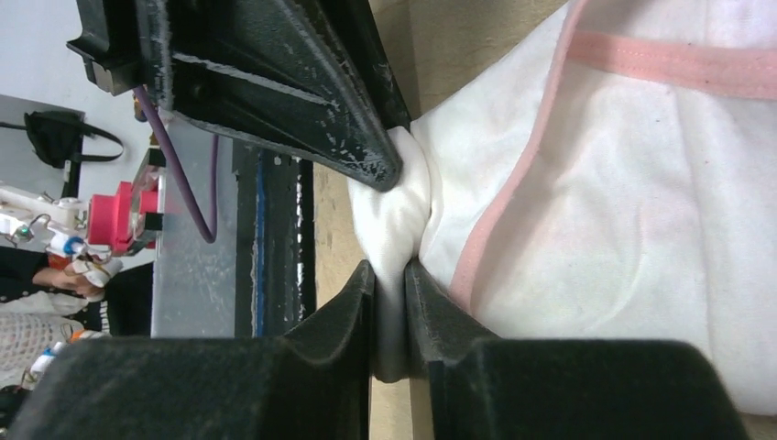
Check whether the fabric located at (578, 206) sits less than 100mm away from the jaw tips. (Y/N)
Y
